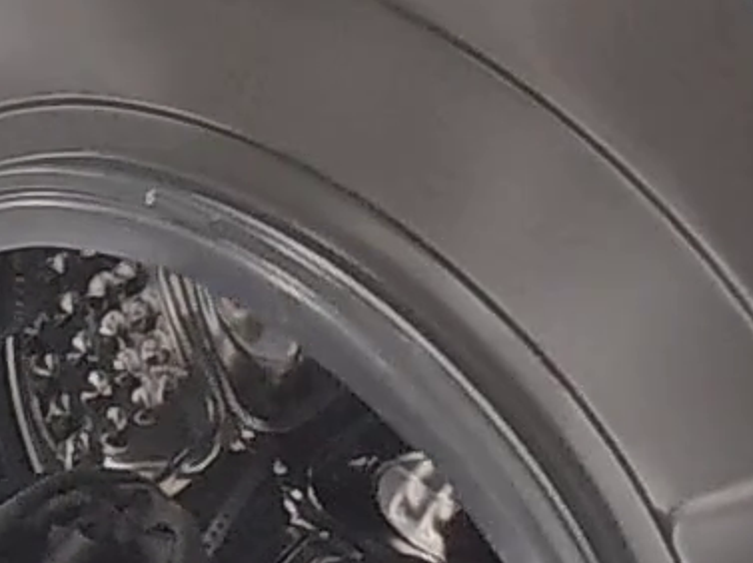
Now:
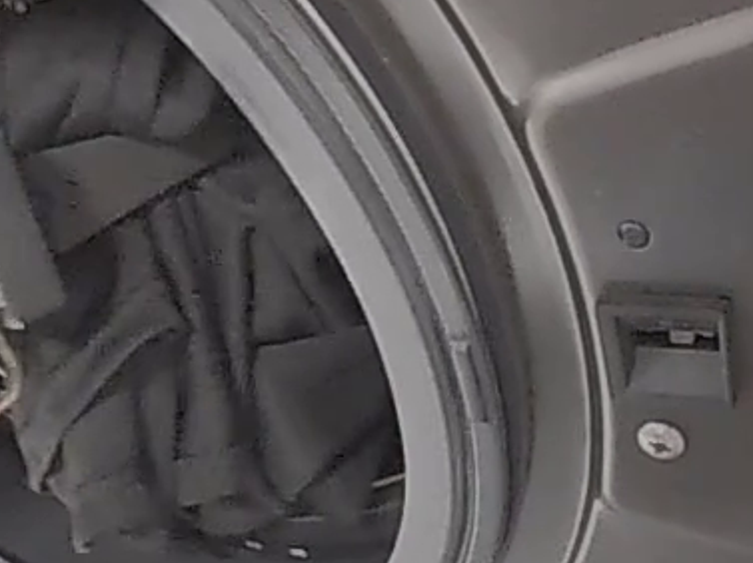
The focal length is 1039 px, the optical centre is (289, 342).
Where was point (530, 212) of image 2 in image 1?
out of view
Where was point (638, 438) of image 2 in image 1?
out of view
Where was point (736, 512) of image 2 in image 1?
out of view
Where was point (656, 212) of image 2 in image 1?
out of view
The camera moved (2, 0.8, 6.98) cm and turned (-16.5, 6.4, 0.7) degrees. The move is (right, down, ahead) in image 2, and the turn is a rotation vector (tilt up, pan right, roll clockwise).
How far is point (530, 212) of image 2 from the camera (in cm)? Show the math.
Same point in image 1: out of view, so can't triangulate
Estimated depth ≈ 16.0 cm
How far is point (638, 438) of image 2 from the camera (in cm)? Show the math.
Same point in image 1: out of view, so can't triangulate
Estimated depth ≈ 17.8 cm
